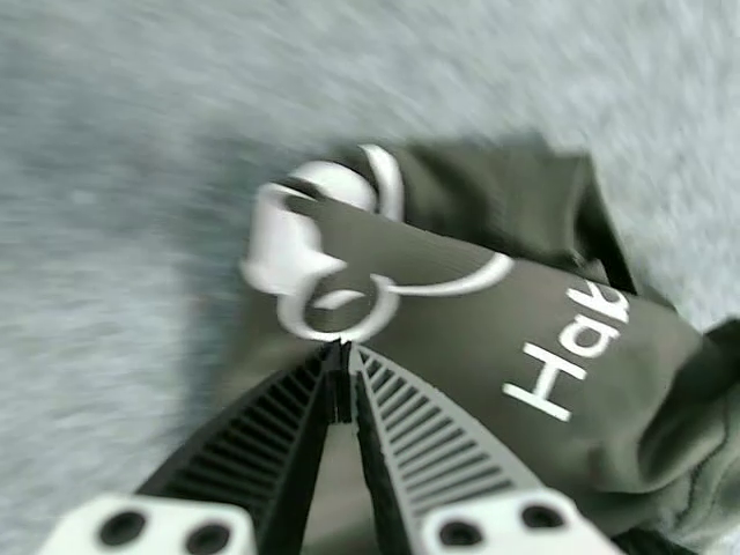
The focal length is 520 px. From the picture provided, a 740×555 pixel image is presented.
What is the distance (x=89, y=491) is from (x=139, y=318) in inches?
2.62

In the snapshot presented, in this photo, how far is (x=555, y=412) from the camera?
0.153m

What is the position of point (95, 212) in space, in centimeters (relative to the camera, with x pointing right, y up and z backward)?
(-8.5, 1.9, -16.9)

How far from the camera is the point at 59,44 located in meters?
0.162

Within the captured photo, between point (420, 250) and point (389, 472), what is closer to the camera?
point (389, 472)

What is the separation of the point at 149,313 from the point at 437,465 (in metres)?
0.121

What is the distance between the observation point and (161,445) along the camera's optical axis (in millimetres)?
185

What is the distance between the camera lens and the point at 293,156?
167mm

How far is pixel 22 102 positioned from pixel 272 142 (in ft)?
0.257

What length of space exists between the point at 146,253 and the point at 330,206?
66 millimetres

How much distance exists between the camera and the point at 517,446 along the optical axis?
0.157 m

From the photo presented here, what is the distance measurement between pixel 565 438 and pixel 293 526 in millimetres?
94

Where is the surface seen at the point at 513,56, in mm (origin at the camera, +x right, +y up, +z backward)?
(47, 66, -162)

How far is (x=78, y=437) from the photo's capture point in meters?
0.181

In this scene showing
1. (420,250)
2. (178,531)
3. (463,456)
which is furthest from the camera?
(420,250)

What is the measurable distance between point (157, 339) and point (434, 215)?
0.100 m

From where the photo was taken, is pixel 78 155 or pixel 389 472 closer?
pixel 389 472

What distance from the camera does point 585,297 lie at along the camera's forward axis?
0.150m

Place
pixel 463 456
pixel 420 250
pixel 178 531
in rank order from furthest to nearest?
pixel 420 250
pixel 463 456
pixel 178 531

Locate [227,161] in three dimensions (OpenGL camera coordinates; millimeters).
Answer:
(-42, 35, -167)

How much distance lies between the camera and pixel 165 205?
0.554 feet

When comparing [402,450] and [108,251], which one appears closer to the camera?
[402,450]

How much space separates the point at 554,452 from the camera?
0.156 m
